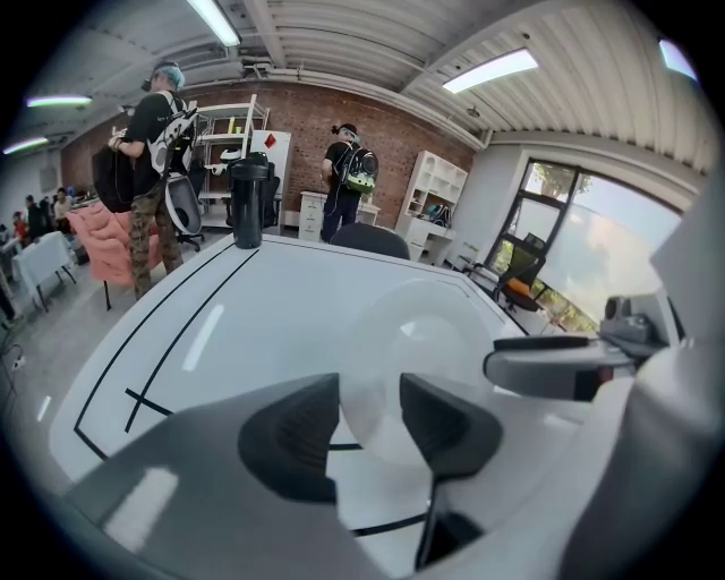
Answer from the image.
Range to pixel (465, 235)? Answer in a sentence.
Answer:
The z-distance from the camera to pixel (465, 235) is 10 ft.
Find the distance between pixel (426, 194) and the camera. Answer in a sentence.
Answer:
Measured from the camera, pixel (426, 194) is 9 ft away.
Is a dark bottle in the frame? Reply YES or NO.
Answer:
YES
